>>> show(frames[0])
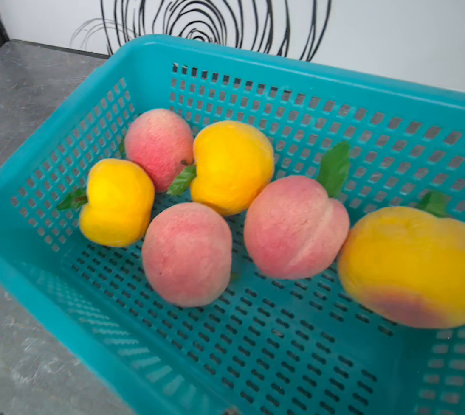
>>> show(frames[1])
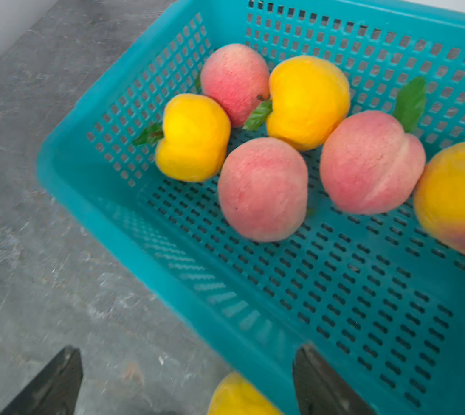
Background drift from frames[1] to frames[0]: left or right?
left
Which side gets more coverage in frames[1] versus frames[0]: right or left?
left
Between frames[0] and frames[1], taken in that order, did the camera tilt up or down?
down
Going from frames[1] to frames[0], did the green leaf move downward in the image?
yes
